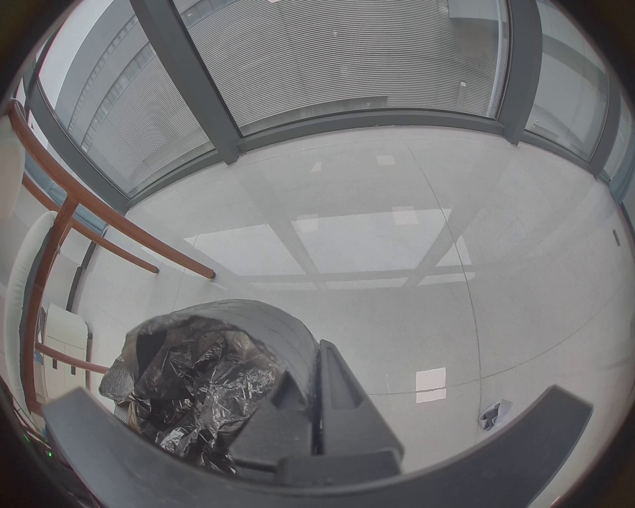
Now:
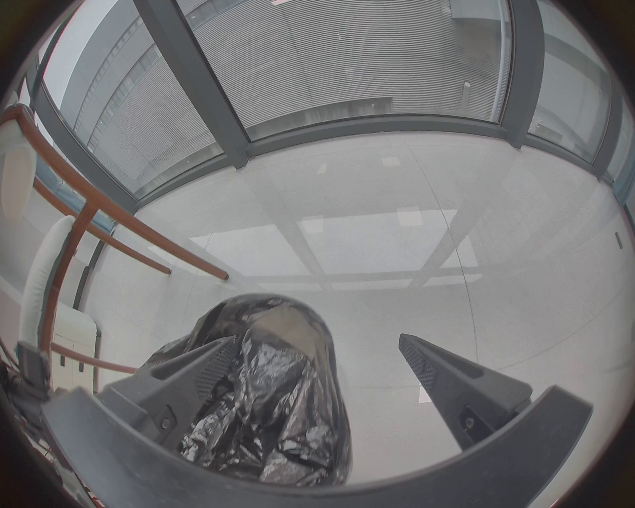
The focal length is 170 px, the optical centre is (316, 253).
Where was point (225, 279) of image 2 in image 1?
[212, 278]
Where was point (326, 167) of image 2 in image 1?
[320, 163]
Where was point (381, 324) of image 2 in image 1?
[377, 325]
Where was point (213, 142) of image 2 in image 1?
[206, 140]
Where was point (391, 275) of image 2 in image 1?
[387, 274]
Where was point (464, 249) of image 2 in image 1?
[462, 246]
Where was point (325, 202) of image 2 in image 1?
[318, 198]
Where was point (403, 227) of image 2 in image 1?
[399, 223]
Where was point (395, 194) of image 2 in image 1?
[390, 191]
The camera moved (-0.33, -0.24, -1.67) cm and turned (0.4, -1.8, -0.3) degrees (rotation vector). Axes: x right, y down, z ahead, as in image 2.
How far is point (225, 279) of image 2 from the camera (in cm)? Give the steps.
In image 1: (212, 278)
Lens distortion: too large to triangulate
Depth ≈ 47.9 cm
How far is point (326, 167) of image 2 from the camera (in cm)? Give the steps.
In image 1: (320, 163)
Lens distortion: too large to triangulate
Depth ≈ 61.2 cm
